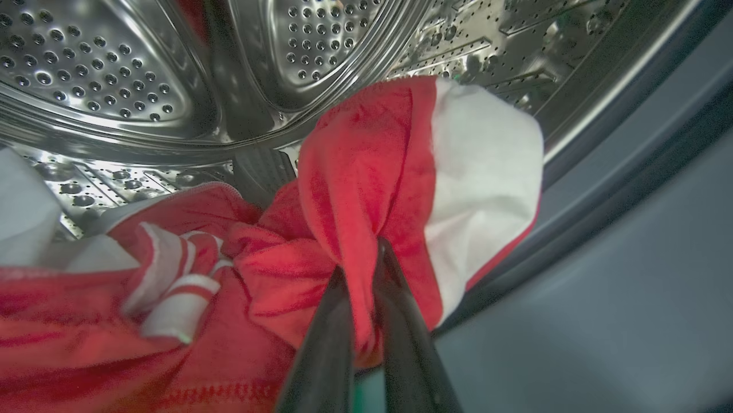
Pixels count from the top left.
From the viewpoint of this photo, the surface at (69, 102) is 9.2 in away.
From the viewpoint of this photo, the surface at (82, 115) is 9.3 in away.
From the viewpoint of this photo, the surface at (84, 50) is 8.6 in away.
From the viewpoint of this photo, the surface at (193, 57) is 10.1 in away.
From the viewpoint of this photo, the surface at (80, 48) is 8.5 in away.
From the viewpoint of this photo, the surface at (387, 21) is 11.5 in away.
